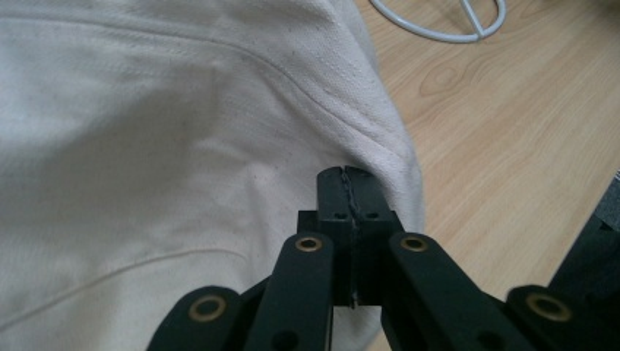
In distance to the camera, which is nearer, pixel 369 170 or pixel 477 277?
pixel 369 170

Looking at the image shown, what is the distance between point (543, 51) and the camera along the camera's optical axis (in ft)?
0.91

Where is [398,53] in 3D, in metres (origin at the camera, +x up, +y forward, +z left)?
(0.096, 0.249, -0.069)

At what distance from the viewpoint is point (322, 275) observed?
6.3cm

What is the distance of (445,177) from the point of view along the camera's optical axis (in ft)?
0.65

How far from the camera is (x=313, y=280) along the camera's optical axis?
0.06 metres

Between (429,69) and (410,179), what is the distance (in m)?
0.18

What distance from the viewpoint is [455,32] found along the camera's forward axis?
10.70 inches

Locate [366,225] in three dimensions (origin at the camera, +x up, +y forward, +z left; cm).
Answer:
(-1.3, 7.9, -1.4)

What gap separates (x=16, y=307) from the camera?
123 millimetres

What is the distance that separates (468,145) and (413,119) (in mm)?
41

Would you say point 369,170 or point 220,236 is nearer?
point 369,170

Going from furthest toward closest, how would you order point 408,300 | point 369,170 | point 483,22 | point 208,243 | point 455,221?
point 483,22, point 455,221, point 208,243, point 369,170, point 408,300

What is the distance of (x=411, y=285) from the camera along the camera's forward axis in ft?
0.20

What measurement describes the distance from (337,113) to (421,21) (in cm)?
22.1

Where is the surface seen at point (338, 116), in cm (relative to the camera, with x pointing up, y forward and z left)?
(2.0, 10.5, -0.9)

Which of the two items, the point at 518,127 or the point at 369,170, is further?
the point at 518,127

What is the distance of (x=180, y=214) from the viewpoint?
0.17m

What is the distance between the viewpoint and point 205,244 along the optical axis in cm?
16.4

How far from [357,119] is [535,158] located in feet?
0.59

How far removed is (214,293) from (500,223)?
0.18 m

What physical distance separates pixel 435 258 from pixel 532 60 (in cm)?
28.4

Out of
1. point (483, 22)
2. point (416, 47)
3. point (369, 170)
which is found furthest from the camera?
point (483, 22)
